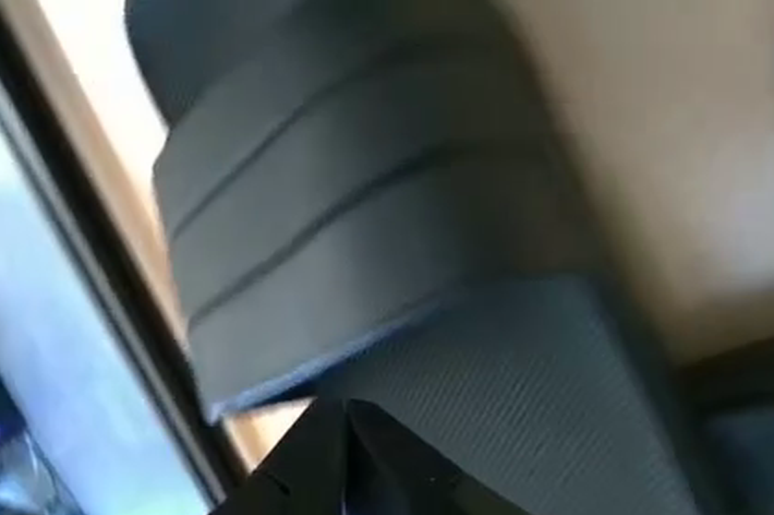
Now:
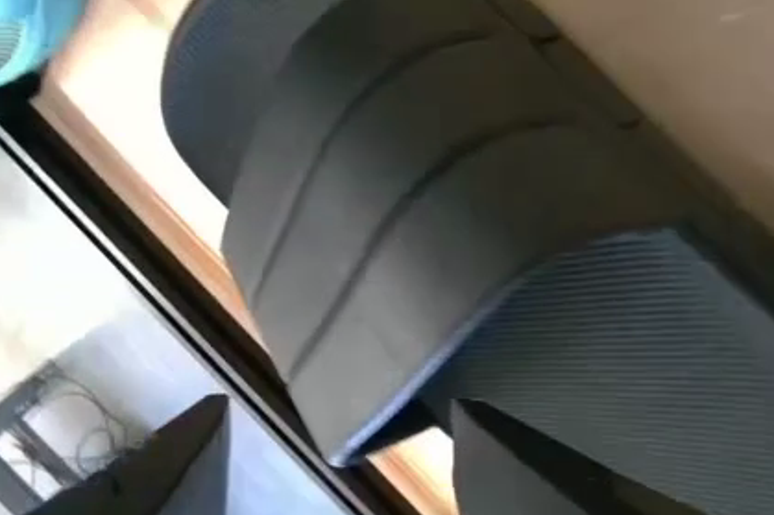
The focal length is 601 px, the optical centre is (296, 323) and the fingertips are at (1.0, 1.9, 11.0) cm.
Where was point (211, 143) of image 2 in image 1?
[173, 63]
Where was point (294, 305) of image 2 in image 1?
[215, 249]
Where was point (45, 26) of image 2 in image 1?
out of view
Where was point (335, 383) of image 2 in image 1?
[241, 340]
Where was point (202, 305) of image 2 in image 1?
[94, 214]
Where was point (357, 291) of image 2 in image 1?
[286, 257]
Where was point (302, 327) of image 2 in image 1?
[218, 279]
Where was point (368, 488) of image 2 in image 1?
[213, 444]
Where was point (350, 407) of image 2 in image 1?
[250, 367]
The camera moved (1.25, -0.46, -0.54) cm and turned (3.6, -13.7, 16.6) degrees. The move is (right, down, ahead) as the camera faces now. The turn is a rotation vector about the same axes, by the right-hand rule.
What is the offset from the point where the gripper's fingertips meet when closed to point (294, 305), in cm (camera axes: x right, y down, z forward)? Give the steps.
In image 1: (215, 249)
Lens distortion: small
With the camera's turn undone = (215, 249) rotated by (-3.6, 13.7, -16.6) degrees = (345, 292)
Parallax in x = 345 − 294 = 51 px
Pixels from centre = 345 − 296 = 49 px
Depth = (focal length × move right − pixels from centre × move ahead) ÷ parallax = (601 × 1.25 − 49 × (-0.54)) ÷ 51 = (751.25 − (-26.46)) ÷ 51 = 777.71 ÷ 51 = 15.2 cm
Right of the camera = (x − centre x) × depth ÷ focal length = (294 − 296) × 15.2 ÷ 601 = -0.1 cm
Down from the camera = (y − centre y) × depth ÷ focal length = (305 − 323) × 15.2 ÷ 601 = -0.5 cm
From the fingertips = (right, down, depth) − fingertips = (-0.1, -0.5, 15.2) − (1.0, 1.9, 11.0) = (-1.1, -2.4, 4.2) cm
Between the fingers? no
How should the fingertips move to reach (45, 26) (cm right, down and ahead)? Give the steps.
In image 1: out of view, so can't triangulate
Depth by eye ≈ 22.0 cm
Right of the camera ≈ -9.3 cm
Down from the camera ≈ -11.0 cm
From the fingertips = (right, down, depth) − fingertips = (-9.3, -11.0, 22.0) − (1.0, 1.9, 11.0) = (-10.3, -12.9, 11.0) cm
Between the fingers? no
